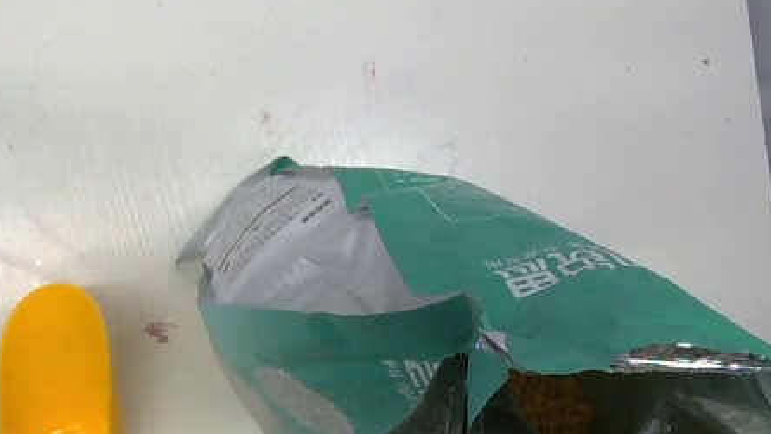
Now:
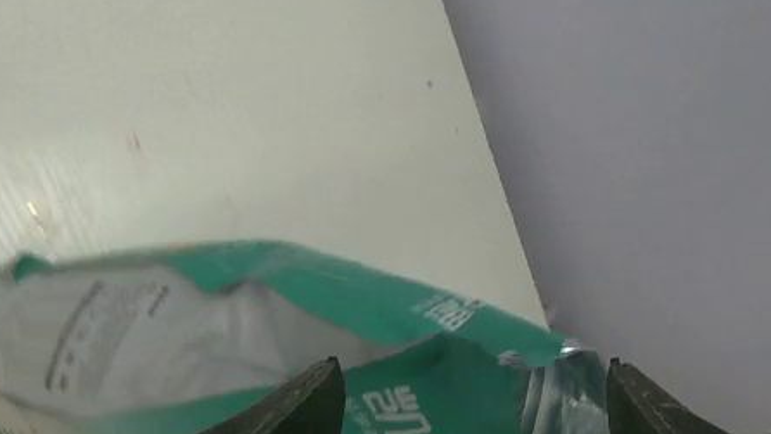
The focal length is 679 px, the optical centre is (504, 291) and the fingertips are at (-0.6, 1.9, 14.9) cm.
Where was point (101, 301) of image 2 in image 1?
[284, 202]
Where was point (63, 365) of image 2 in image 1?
[233, 252]
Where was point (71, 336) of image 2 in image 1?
[251, 228]
